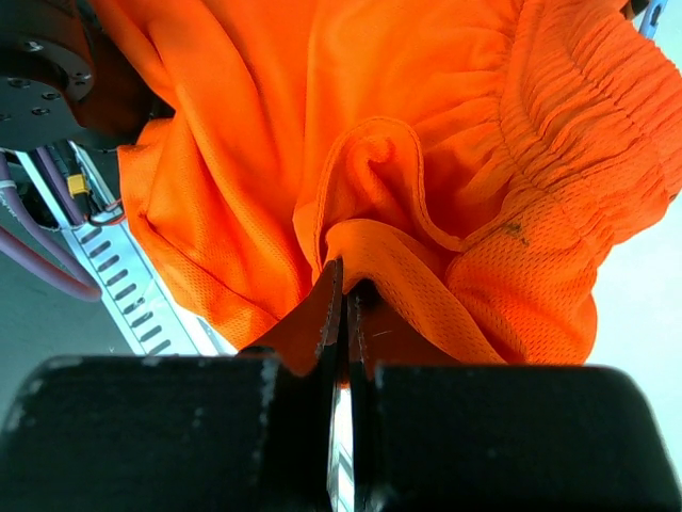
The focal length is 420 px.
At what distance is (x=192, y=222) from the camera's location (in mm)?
154

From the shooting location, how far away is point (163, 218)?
0.513 feet

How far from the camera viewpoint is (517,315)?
0.122 meters

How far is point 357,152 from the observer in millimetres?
135

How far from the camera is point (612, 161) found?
122 mm

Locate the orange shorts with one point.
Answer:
[426, 116]

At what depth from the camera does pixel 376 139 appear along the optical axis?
0.441 ft
